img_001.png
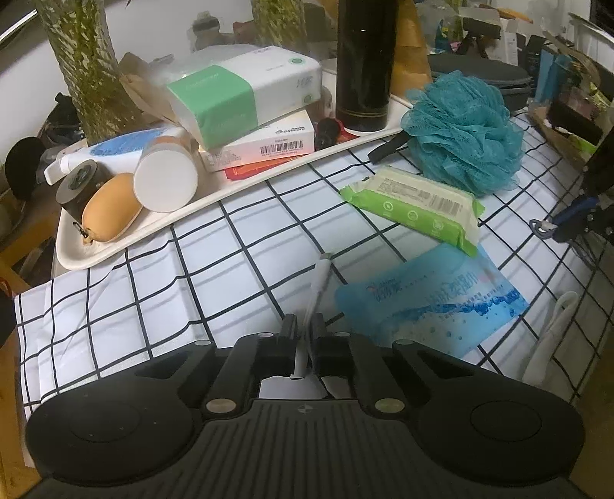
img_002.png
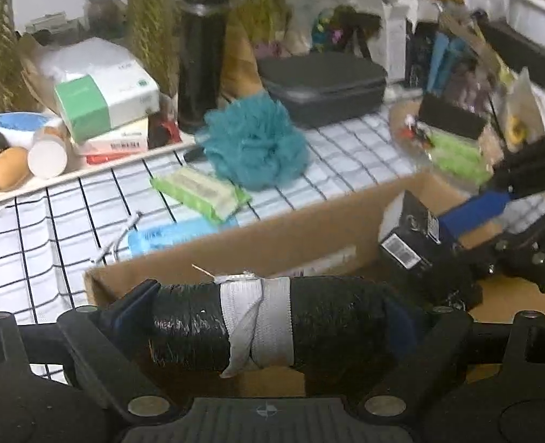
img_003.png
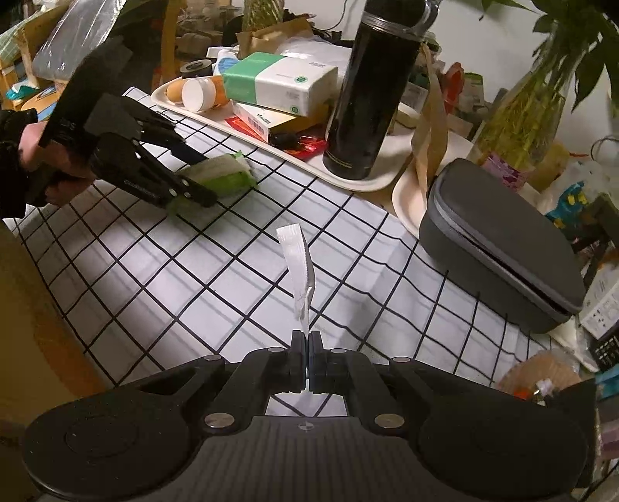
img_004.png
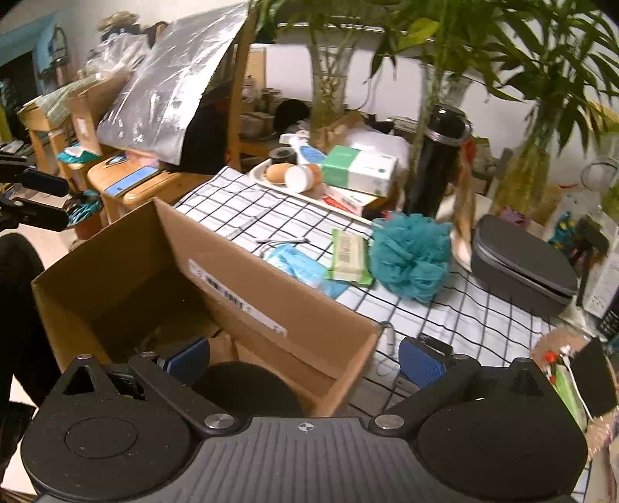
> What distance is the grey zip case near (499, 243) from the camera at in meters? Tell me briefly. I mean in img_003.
0.216 meters from the camera.
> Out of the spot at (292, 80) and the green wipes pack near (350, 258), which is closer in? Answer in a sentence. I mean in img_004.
It looks like the green wipes pack near (350, 258) is nearer.
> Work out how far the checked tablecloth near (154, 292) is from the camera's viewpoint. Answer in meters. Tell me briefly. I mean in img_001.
Around 0.184 meters.
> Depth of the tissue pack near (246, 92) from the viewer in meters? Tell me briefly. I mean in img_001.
About 0.206 meters.
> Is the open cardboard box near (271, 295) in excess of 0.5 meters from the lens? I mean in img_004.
no
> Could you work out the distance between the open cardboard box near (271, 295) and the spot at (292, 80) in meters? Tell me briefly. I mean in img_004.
Just about 1.260 meters.
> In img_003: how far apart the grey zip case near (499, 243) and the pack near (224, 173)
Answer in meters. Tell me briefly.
~0.279 meters
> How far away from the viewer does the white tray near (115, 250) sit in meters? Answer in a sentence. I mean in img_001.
It's roughly 0.196 meters from the lens.
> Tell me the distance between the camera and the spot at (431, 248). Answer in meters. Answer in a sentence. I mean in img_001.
It's 0.186 meters away.
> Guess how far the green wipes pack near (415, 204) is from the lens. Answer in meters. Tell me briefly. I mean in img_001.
Approximately 0.193 meters.
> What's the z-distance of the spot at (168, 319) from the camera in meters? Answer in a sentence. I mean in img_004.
I'd say 0.346 meters.
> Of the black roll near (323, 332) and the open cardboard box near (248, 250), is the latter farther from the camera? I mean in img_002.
yes
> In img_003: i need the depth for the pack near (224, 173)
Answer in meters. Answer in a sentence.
That's 0.288 meters.
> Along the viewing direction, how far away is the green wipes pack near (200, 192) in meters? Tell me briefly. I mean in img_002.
Approximately 0.457 meters.
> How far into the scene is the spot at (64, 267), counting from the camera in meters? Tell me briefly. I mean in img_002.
0.386 meters from the camera.
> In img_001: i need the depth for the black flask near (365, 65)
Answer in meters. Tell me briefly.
0.243 meters from the camera.
